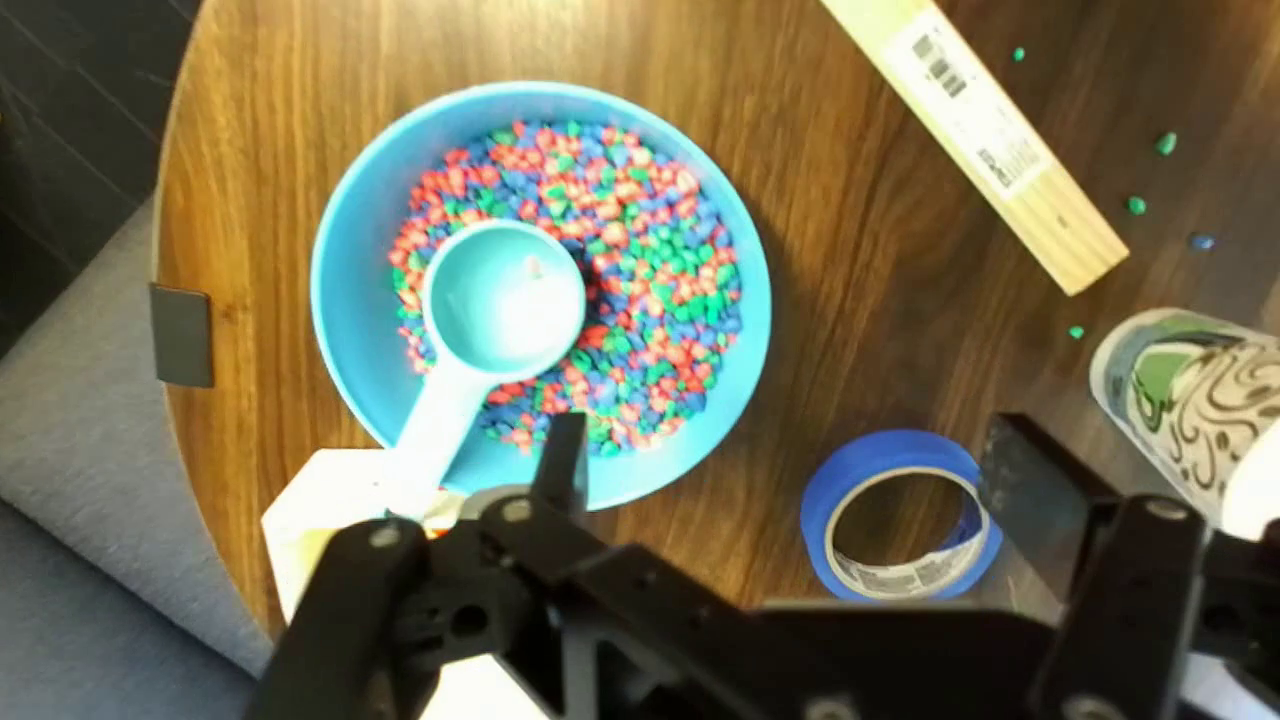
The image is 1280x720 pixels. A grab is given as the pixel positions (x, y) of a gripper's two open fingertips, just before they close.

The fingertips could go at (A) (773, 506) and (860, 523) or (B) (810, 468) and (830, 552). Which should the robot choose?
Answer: A

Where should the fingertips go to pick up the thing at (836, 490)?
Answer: [[789, 556], [849, 530]]

